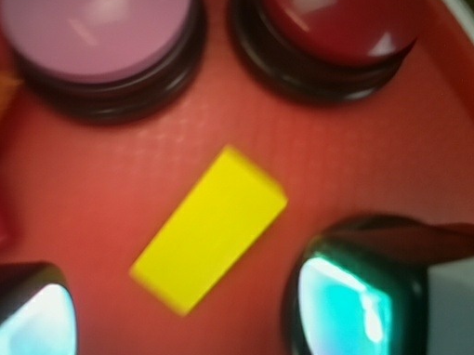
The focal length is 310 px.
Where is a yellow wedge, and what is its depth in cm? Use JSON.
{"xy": [208, 227], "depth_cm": 11.7}
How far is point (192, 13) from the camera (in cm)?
11.7
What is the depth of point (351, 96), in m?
0.134
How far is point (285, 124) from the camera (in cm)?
13.9
